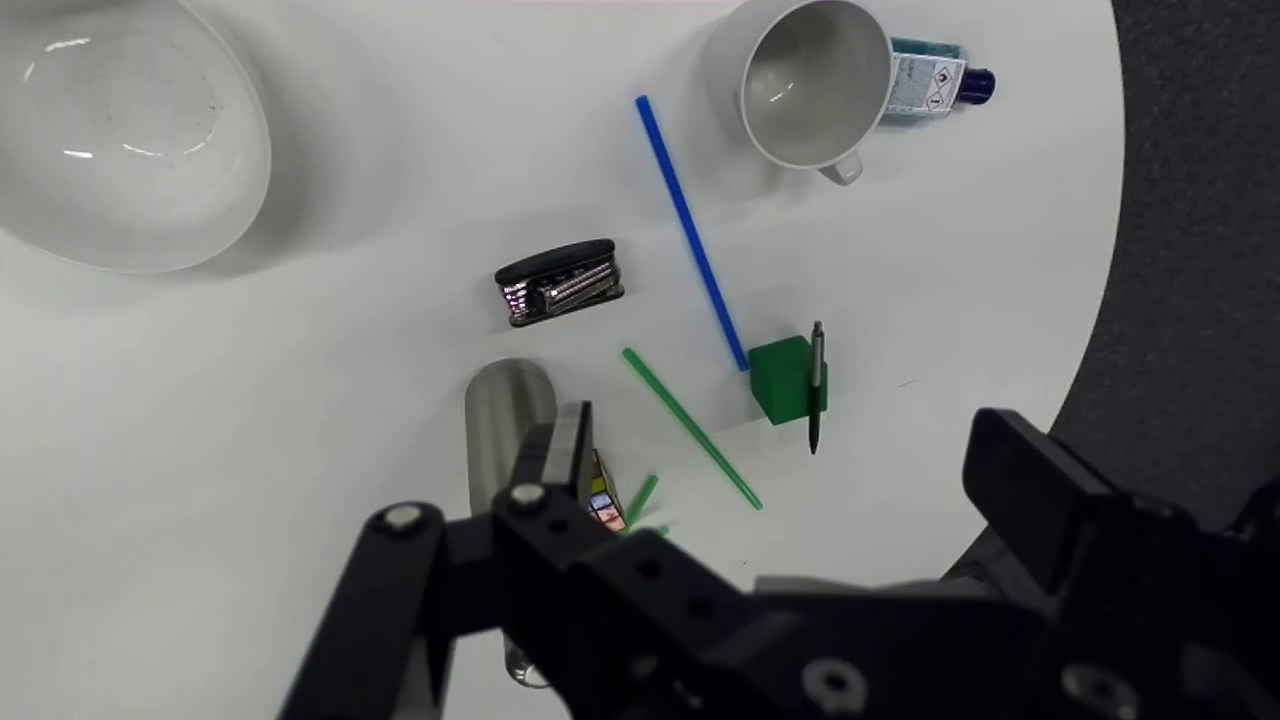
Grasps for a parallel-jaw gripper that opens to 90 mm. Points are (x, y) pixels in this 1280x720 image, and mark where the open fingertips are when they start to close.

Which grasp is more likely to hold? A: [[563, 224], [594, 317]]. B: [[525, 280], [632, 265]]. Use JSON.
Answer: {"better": "A", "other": "finger_hits_object"}

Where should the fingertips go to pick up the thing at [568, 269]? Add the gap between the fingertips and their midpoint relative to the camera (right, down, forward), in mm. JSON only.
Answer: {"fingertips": [[550, 225], [568, 324]], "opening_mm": 82, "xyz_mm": [-51, -60, 502]}

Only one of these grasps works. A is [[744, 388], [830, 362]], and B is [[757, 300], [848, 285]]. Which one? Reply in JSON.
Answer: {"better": "A", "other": "slips"}

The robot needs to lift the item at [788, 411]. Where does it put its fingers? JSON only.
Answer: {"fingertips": [[747, 389], [830, 378]]}

